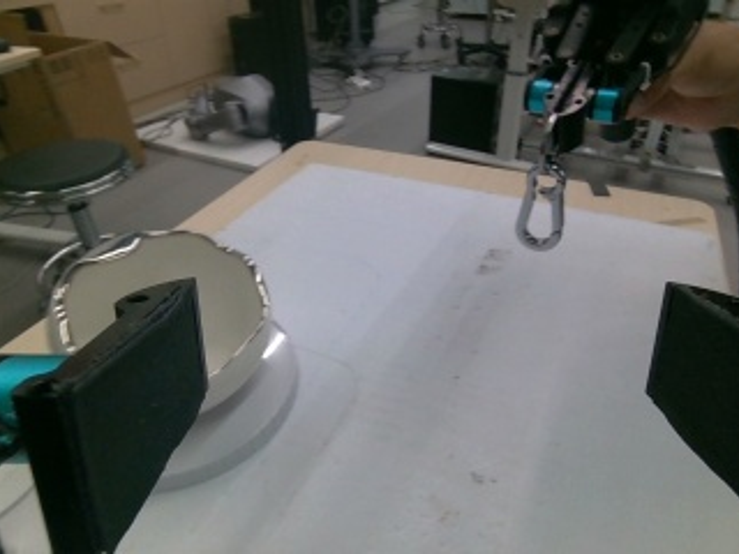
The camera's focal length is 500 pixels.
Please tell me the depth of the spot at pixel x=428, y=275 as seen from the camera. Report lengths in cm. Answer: around 48.5 cm
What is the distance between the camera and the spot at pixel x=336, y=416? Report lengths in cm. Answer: around 35.5 cm
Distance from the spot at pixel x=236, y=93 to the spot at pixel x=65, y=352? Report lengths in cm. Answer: around 220.5 cm
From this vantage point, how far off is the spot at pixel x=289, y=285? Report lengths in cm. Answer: around 47.9 cm
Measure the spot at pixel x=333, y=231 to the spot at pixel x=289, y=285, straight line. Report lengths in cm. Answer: around 10.1 cm
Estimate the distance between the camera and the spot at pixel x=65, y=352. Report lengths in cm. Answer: around 28.2 cm
